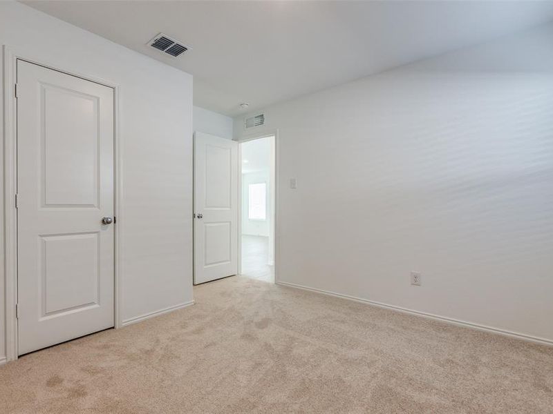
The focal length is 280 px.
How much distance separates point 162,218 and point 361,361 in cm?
205

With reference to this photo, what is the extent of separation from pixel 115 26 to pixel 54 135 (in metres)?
0.95

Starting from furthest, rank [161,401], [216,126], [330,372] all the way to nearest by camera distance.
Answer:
[216,126], [330,372], [161,401]

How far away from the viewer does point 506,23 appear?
2078 mm

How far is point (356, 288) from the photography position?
9.96ft

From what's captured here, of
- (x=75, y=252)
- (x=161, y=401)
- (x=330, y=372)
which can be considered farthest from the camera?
(x=75, y=252)

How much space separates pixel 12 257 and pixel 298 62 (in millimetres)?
2728

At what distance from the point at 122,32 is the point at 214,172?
6.40 feet

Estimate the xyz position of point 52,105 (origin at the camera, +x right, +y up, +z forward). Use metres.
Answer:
(-1.63, 0.73, 1.98)

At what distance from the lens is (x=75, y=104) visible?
209 centimetres

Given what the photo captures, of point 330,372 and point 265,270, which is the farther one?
point 265,270

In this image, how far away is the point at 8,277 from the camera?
179cm

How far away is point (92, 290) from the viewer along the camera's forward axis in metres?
2.19

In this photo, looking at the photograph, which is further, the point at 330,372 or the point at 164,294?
the point at 164,294

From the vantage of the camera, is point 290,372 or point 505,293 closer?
point 290,372

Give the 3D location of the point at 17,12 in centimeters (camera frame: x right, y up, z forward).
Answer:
(-174, 131, 183)

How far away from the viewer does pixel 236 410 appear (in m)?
1.39

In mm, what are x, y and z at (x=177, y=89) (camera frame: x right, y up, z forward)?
(-991, 1175, 2743)

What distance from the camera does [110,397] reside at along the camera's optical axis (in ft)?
4.83

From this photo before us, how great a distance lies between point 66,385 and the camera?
5.12 ft

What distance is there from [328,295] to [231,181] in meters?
2.08

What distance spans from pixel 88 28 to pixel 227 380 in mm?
2710

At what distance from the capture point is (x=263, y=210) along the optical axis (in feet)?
32.8
